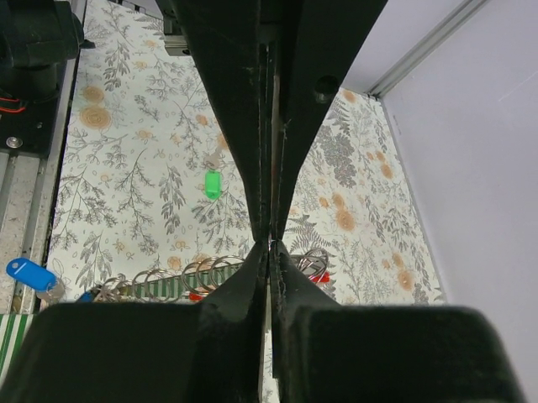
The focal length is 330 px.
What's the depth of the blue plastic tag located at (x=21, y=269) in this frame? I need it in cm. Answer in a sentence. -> The z-distance from the camera to the blue plastic tag located at (x=21, y=269) is 34.1 cm.
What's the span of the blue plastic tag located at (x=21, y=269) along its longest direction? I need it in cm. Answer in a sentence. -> The longest measurement of the blue plastic tag located at (x=21, y=269) is around 4.9 cm.
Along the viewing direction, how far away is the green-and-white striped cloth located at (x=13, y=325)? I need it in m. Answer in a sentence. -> The green-and-white striped cloth located at (x=13, y=325) appears at a camera distance of 0.318 m.
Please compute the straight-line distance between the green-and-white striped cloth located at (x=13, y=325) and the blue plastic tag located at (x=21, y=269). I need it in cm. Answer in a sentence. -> The distance from the green-and-white striped cloth located at (x=13, y=325) to the blue plastic tag located at (x=21, y=269) is 5.7 cm.
